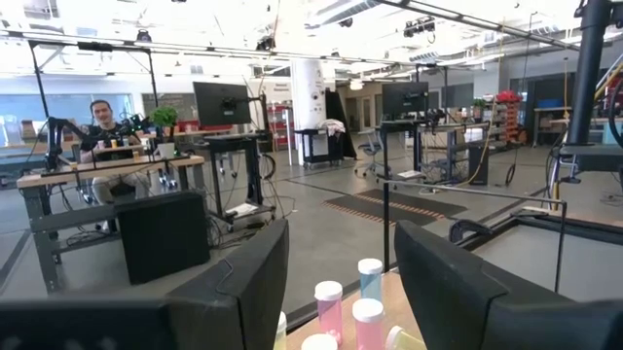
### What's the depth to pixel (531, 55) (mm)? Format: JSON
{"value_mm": 4537}

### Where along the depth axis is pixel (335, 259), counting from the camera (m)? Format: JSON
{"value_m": 2.280}

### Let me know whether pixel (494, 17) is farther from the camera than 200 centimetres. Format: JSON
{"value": true}

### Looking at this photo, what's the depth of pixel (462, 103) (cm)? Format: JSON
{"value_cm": 491.2}

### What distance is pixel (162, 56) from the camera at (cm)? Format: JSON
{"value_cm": 418.6}

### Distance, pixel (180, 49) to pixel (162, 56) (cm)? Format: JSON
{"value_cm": 26.3}

